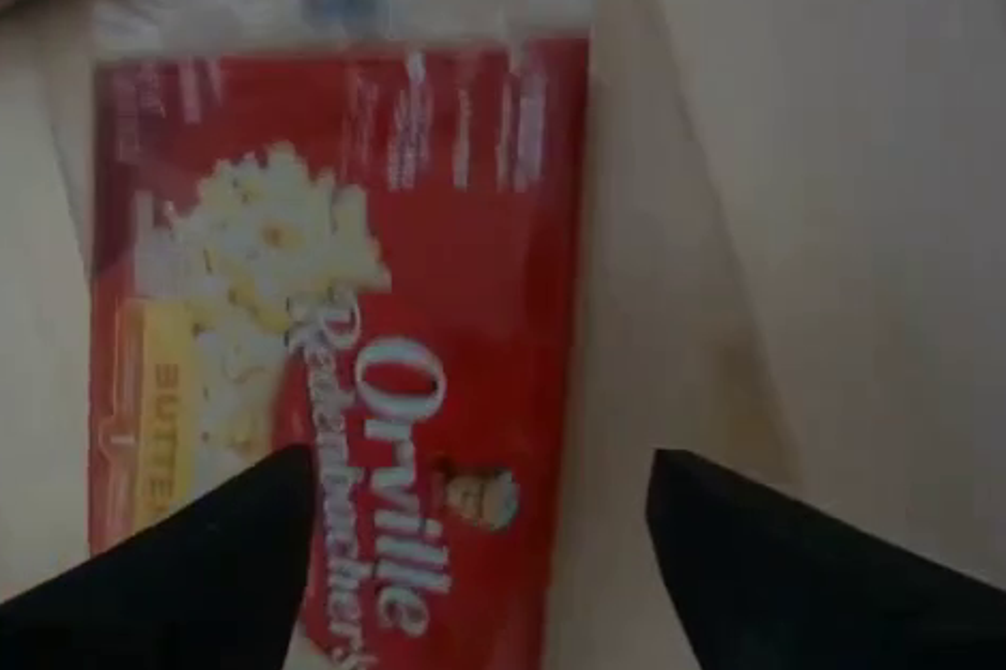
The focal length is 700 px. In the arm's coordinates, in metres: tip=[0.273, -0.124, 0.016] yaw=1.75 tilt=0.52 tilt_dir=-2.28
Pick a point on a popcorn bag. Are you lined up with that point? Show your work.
Popcorn bag: pixel (341, 377)
Going straight down, the gripper lands at: (515, 473)
Offset right in the image ≈ -0.031 m
Offset up in the image ≈ 0.017 m
Image right, in the arm's axes = (cos(yaw), sin(yaw)) = (cos(1.75), sin(1.75)) = (-0.178, 0.984)
Image up, in the arm's axes = (-sin(yaw), cos(yaw)) = (-0.984, -0.178)
Move = offset right × image right + offset up × image up = -0.031 × (-0.178, 0.984) + 0.017 × (-0.984, -0.178) = (-0.011, -0.034) m
New position = tip + move = (0.273, -0.124) + (-0.011, -0.034) = (0.262, -0.158) m
Distance to move = √((-0.011)² + (-0.034)²) = 0.036 m
Lined up (within 0.02 m)? 0.036 ≥ 0.02, so no
